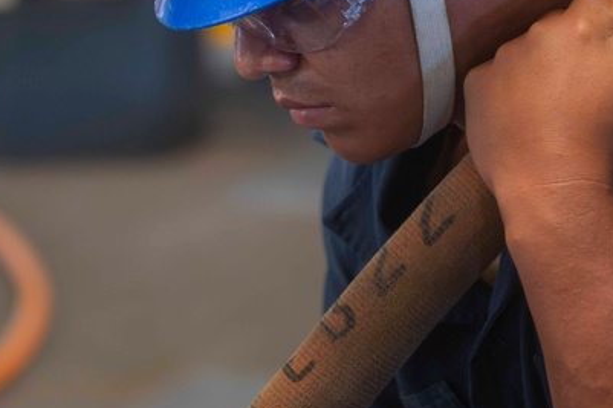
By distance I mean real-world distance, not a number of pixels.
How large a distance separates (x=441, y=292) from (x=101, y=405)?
10.2 ft

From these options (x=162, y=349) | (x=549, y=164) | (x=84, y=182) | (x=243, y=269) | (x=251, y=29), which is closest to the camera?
(x=549, y=164)

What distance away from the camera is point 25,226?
5.80 m

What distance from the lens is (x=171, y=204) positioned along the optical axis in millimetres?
6285

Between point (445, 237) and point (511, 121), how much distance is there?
11 cm

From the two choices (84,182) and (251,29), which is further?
(84,182)

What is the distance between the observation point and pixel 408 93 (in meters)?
1.22

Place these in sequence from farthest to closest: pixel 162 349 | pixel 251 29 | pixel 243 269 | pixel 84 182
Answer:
pixel 84 182 > pixel 243 269 > pixel 162 349 > pixel 251 29

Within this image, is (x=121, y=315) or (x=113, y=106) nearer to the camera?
(x=121, y=315)

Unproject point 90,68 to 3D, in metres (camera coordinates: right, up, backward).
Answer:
(-1.08, 0.68, -6.86)

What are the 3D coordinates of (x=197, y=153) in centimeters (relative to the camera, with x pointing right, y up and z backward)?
(-57, 27, -730)

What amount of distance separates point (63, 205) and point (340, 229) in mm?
4760

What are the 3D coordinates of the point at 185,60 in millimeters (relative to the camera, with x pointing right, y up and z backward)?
(-635, 755, -7231)

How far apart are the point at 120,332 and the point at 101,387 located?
17.7 inches

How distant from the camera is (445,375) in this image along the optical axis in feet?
4.54

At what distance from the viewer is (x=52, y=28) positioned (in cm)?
671

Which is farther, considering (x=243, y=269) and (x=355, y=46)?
(x=243, y=269)

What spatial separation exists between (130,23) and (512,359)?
19.3 feet

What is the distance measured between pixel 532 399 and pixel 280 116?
7179 millimetres

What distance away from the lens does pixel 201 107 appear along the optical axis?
306 inches

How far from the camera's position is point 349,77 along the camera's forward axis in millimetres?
1207

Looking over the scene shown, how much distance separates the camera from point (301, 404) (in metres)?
1.14

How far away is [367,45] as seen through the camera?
3.90 feet
